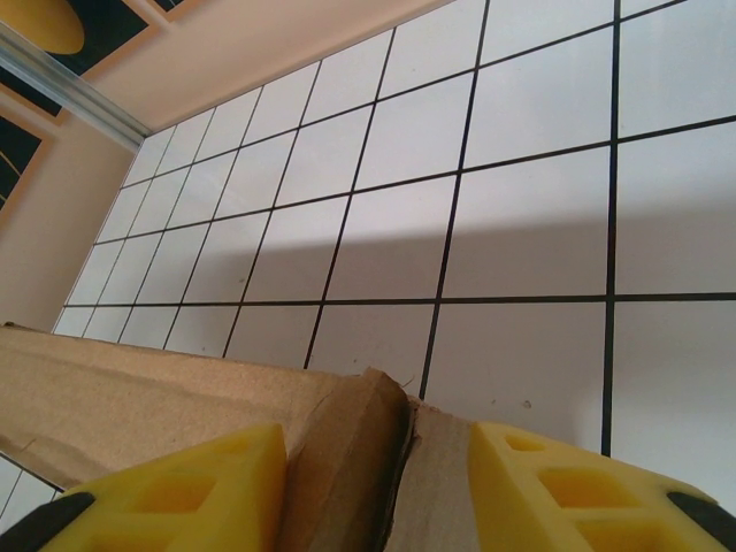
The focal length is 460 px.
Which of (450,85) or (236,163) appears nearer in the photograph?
(450,85)

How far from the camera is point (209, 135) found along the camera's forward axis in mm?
607

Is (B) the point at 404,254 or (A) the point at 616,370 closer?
(A) the point at 616,370

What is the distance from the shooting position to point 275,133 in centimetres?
50.4

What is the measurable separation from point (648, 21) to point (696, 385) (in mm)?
234

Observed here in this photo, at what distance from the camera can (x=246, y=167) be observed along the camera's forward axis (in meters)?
0.51

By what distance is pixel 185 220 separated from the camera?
0.54 meters

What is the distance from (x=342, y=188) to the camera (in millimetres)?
397

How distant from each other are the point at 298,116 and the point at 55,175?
18.39 inches

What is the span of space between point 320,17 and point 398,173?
26.8 cm

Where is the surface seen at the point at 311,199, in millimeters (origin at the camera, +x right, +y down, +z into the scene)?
(-52, -74, 416)

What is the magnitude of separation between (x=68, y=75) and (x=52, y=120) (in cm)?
7.4

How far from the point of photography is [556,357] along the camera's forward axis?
23.6 centimetres

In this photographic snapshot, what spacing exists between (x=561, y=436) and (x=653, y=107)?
195mm

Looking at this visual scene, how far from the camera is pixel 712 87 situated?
0.810 ft

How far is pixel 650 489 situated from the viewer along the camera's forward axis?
6.3 centimetres

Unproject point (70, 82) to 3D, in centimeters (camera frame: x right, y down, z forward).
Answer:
(-46.6, -31.2, 70.5)

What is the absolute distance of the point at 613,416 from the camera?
0.690ft

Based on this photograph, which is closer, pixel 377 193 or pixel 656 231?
pixel 656 231

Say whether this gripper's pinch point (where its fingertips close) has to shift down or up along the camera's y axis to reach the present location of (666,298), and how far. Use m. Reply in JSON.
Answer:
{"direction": "up", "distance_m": 0.026}

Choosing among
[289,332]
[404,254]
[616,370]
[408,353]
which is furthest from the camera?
[289,332]

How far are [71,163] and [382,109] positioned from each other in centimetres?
58.3

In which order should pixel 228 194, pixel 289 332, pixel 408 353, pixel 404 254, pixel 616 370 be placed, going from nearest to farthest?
pixel 616 370 < pixel 408 353 < pixel 404 254 < pixel 289 332 < pixel 228 194

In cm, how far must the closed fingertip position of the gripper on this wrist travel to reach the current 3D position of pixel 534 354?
17.4

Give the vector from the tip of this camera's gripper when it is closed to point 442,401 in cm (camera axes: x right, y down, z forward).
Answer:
(4.1, 3.5, 16.9)

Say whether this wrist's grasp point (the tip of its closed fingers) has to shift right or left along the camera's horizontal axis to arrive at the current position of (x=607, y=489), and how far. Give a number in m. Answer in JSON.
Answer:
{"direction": "right", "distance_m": 0.034}

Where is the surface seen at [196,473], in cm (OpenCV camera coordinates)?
(-2.7, 3.0, 7.1)
